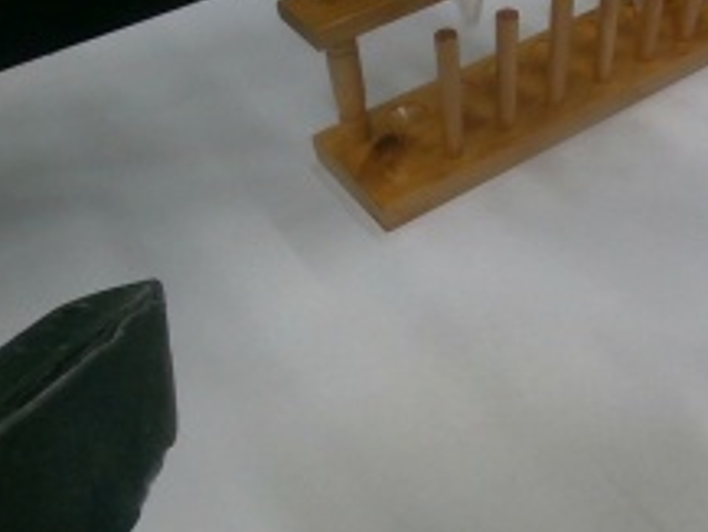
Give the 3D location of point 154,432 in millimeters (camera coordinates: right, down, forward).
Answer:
(-24, 20, 89)

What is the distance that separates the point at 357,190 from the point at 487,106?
3.09 inches

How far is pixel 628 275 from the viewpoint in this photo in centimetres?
27.5

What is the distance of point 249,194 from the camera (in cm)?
34.8

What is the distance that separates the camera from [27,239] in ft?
1.141

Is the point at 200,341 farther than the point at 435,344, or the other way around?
the point at 200,341

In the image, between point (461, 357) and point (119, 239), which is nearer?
point (461, 357)

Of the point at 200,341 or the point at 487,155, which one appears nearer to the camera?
the point at 200,341

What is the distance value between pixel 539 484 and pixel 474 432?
2.9 cm

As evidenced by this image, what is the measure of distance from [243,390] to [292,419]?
2.4cm

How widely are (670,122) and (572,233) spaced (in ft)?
0.304

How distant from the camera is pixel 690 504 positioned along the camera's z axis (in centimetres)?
21.0

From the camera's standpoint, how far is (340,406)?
257 mm

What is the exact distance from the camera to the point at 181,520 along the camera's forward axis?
0.779 feet

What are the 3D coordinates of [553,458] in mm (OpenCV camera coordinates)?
(66, 64, 228)

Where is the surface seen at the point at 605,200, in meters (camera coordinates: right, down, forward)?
(0.112, -0.029, 0.306)

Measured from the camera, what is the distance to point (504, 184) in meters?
0.323

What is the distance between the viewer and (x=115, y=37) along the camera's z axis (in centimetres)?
47.7

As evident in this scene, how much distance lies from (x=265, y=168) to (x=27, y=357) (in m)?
0.290

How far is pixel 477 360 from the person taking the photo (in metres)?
0.260

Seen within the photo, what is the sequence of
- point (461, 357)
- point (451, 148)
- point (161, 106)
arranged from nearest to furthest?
point (461, 357), point (451, 148), point (161, 106)

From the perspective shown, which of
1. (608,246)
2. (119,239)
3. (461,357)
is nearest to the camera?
(461,357)

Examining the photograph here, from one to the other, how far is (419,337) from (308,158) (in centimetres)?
12.9
